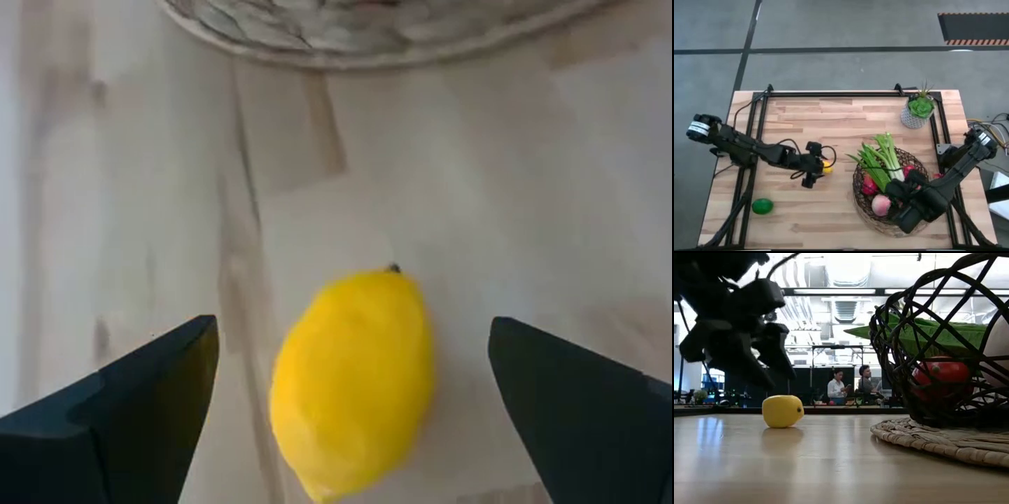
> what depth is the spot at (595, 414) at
about 73 mm
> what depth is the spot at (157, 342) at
about 87 mm
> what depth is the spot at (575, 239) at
about 166 mm
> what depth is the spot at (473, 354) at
about 155 mm
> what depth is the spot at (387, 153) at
about 199 mm
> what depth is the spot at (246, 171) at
about 216 mm
